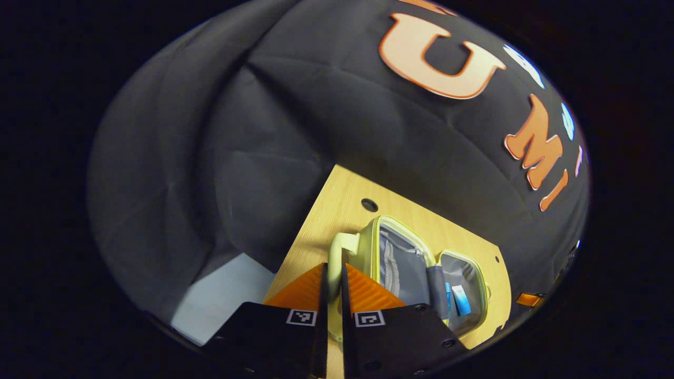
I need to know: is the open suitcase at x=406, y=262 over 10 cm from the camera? Yes.
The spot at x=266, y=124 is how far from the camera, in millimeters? 441 mm.
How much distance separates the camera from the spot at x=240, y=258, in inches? 31.9 in.
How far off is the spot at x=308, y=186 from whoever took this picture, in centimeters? 60.0 cm.
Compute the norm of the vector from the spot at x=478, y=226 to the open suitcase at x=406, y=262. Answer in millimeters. 651 mm.
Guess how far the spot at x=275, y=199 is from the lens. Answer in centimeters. 59.2 cm.
